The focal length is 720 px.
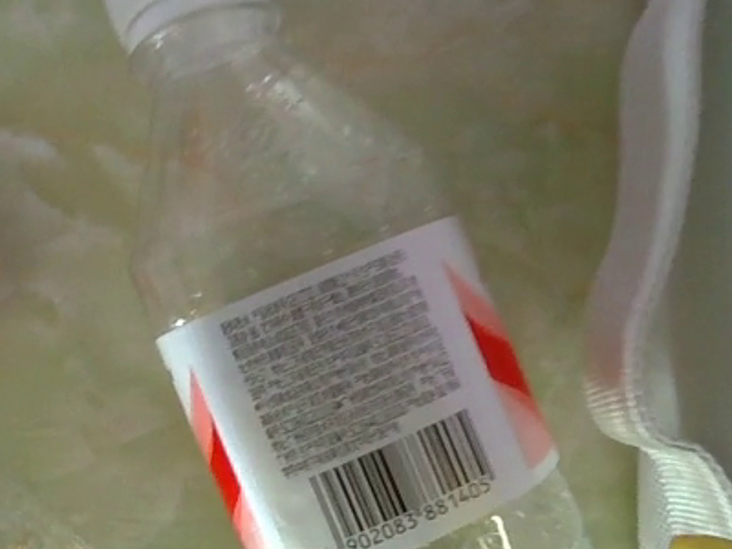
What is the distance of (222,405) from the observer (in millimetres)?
115

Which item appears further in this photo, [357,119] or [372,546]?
[357,119]

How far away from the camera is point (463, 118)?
0.18m

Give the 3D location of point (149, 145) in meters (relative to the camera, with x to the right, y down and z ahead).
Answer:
(-0.053, -0.031, 0.174)

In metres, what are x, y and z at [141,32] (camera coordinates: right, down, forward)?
(-0.043, -0.046, 0.137)

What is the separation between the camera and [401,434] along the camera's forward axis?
0.12 m

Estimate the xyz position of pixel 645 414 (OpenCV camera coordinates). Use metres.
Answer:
(0.048, 0.024, 0.122)

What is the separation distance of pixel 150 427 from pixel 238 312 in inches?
2.81

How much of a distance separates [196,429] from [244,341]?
0.065ft

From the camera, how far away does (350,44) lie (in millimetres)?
180

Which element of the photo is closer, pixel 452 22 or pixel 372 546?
pixel 372 546

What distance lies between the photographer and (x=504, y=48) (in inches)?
7.21

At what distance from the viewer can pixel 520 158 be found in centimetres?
18.2

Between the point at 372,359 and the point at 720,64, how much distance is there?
0.299 ft

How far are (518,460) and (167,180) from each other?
0.10 meters

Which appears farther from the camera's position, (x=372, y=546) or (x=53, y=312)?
(x=53, y=312)

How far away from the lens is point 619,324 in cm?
12.8

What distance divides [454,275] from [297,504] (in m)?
0.05

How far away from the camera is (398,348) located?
116 mm

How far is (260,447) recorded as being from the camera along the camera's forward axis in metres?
0.12

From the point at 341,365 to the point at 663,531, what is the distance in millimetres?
93
